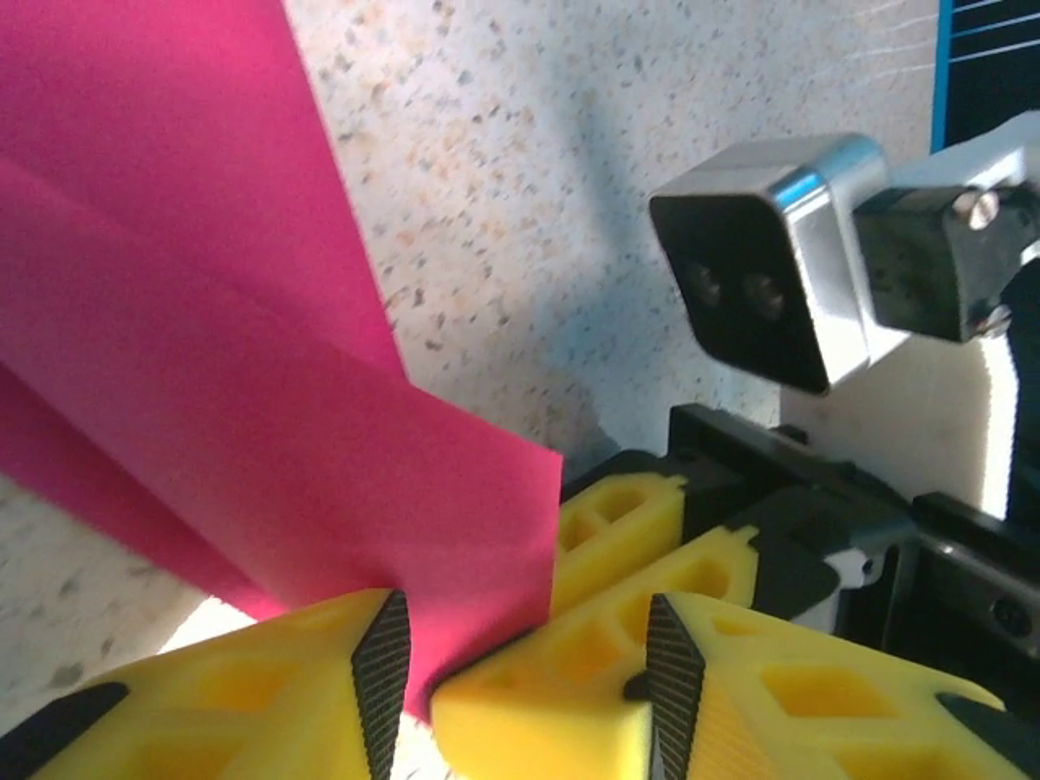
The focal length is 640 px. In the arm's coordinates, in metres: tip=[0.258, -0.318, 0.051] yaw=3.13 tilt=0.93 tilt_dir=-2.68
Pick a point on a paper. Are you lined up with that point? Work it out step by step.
Paper: at (207, 397)
Where the gripper would land if lowered straight down: (362, 555)
Gap right in the picture ≈ -0.030 m
Gap up in the picture ≈ 0.033 m
Picture right, in the arm's axes = (cos(yaw), sin(yaw)) = (cos(3.13), sin(3.13)) = (-1.000, 0.012)
Picture up, in the arm's axes = (-sin(yaw), cos(yaw)) = (-0.012, -1.000)
Move = gap right × picture right + gap up × picture up = -0.030 × (-1.000, 0.012) + 0.033 × (-0.012, -1.000) = (0.030, -0.033) m
Goal = tip + move = (0.258, -0.318) + (0.030, -0.033) = (0.288, -0.351) m
Length of the move = √(0.030² + (-0.033)²) = 0.045 m
Lined up (within 0.02 m)? 0.045 ≥ 0.02, so no
